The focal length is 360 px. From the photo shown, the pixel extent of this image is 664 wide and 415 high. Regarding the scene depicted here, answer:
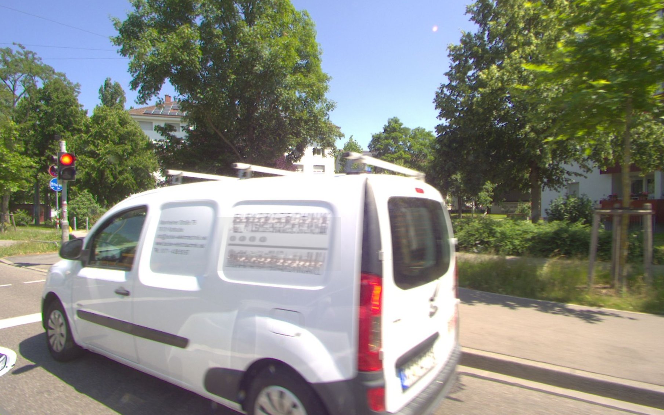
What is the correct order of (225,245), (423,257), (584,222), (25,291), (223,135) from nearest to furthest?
(225,245) → (423,257) → (25,291) → (584,222) → (223,135)

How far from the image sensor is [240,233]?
2.39 m

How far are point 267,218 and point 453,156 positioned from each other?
13.2 m

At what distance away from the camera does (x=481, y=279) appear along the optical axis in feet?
20.6

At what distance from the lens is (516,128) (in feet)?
45.0

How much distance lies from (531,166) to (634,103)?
887 cm

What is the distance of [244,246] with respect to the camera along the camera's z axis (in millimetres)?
2344

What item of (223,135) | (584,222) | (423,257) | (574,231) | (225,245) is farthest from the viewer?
(223,135)

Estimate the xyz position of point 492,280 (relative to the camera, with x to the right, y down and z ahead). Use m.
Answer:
(2.80, 1.23, 6.27)

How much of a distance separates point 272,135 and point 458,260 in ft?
48.8

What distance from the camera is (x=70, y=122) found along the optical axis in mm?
35151

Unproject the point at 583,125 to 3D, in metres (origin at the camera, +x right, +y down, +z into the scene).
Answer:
(4.05, -1.26, 5.78)

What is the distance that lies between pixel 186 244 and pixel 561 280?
19.0 ft

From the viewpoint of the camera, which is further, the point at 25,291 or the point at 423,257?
the point at 25,291

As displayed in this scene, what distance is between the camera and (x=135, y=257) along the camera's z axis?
3.17 metres

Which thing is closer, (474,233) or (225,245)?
(225,245)

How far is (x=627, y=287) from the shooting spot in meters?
5.53

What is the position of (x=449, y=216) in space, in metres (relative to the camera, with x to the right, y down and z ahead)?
(0.89, 0.07, 2.74)

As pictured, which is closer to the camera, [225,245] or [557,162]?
[225,245]

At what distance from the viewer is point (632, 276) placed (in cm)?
610

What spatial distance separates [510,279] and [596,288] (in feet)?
4.06

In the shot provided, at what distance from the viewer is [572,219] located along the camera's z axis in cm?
1079

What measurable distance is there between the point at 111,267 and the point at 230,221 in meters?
1.55
